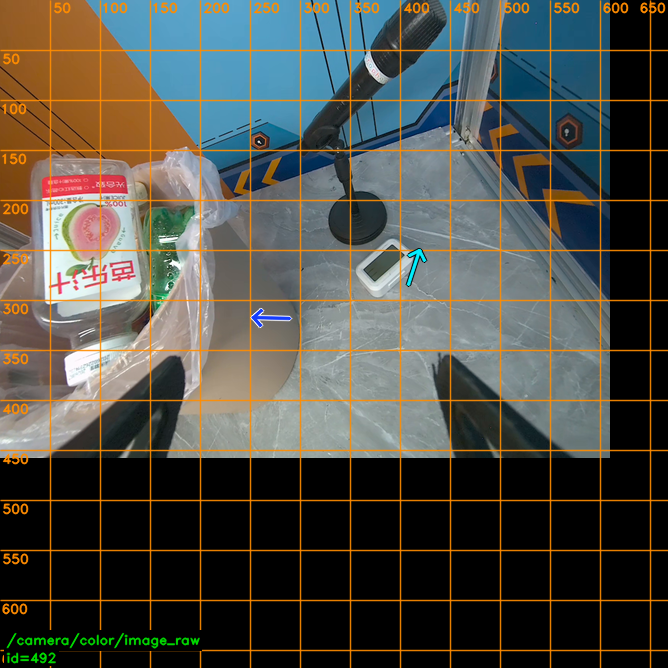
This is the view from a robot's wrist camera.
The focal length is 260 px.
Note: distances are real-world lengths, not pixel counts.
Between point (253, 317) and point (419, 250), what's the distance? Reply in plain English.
A string stretched from point (253, 317) to point (419, 250) would measure 0.298 m.
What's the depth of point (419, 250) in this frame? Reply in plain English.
By my estimate, point (419, 250) is 0.439 m from the camera.
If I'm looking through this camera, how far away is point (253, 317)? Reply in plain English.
Relative to the camera, point (253, 317) sits at a depth of 0.299 m.
